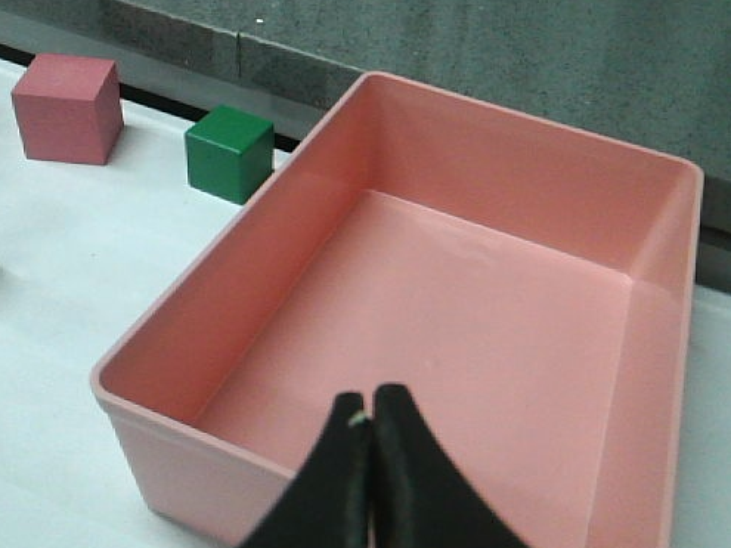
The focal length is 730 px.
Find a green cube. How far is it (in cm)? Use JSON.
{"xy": [229, 145], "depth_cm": 52.8}
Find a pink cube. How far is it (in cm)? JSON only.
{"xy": [65, 99], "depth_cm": 53.3}
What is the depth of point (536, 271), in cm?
52.8
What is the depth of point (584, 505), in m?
0.392
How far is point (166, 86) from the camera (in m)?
0.618
